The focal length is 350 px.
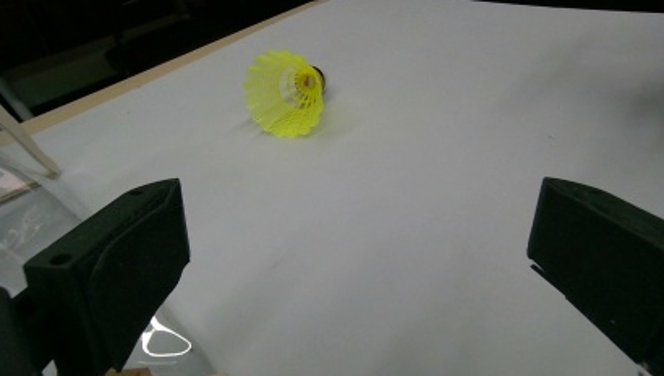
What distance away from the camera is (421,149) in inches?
9.68

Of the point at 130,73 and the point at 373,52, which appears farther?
the point at 130,73

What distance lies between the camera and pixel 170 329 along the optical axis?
0.16 m

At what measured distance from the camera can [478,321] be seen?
15.1 centimetres

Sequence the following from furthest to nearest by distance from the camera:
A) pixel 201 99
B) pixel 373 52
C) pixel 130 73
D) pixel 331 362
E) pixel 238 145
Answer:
pixel 130 73, pixel 373 52, pixel 201 99, pixel 238 145, pixel 331 362

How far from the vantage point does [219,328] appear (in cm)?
16.0

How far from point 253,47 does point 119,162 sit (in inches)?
8.92

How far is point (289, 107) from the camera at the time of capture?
0.28 meters

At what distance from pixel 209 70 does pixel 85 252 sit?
1.193 ft

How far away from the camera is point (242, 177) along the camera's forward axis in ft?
0.79

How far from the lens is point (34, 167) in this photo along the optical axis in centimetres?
27.1

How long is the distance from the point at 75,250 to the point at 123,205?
0.057 feet

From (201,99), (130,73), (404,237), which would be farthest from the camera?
(130,73)

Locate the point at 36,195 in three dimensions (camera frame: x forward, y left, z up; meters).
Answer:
(0.243, 0.205, -0.005)

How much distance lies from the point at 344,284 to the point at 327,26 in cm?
38.4

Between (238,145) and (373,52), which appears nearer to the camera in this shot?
(238,145)

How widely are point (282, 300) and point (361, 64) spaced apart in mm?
270

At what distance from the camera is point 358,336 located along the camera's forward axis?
5.96 inches

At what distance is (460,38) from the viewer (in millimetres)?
389

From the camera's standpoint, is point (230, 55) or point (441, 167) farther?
point (230, 55)

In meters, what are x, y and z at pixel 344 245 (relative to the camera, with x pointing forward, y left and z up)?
(0.189, -0.007, -0.031)

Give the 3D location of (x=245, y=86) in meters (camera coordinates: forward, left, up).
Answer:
(0.267, 0.066, 0.077)

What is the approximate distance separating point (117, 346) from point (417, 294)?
128 mm
